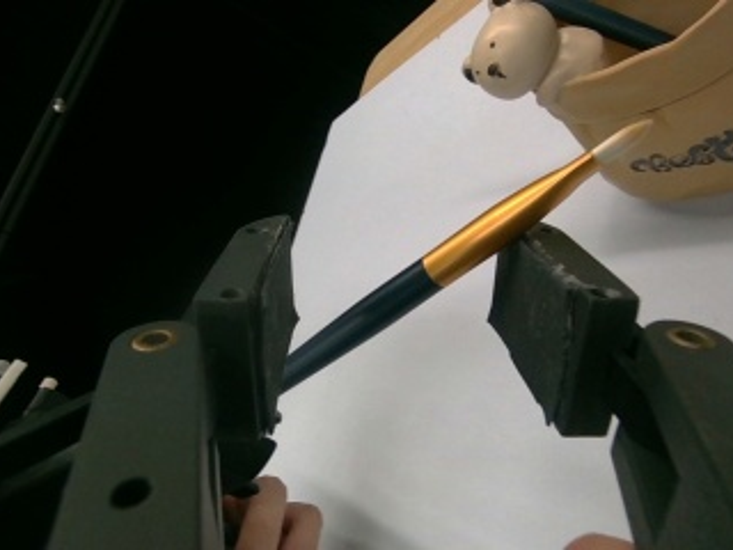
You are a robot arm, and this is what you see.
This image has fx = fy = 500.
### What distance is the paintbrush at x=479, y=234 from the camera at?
Depth: 0.090 m.

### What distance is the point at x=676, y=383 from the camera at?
Depth: 0.062 m.

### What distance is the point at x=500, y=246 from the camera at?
Depth: 0.088 m.

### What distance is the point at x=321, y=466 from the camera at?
Depth: 0.337 m.

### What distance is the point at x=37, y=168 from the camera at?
Depth: 0.972 m.

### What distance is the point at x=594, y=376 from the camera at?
Depth: 0.078 m.

